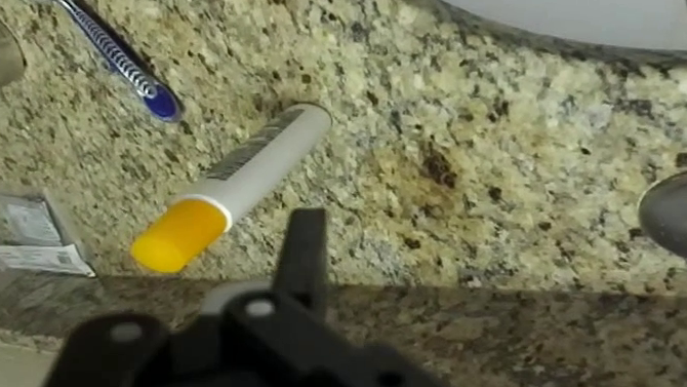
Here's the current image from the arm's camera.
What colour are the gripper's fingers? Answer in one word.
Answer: Black
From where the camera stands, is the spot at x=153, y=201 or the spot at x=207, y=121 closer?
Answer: The spot at x=207, y=121 is the nearer one.
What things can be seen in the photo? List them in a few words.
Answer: white tube with yellow cap, blue-ended handle, flat packets, part of a sink
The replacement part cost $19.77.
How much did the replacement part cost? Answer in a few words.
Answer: $19.77
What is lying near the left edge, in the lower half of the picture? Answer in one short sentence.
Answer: It looks like small, flat, pale packets with printing on them.
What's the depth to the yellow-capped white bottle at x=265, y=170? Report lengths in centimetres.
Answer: Depth: 35.4 centimeters.
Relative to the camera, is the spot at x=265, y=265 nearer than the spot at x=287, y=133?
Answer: No
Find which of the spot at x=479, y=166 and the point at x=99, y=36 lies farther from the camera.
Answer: It's the point at x=99, y=36.
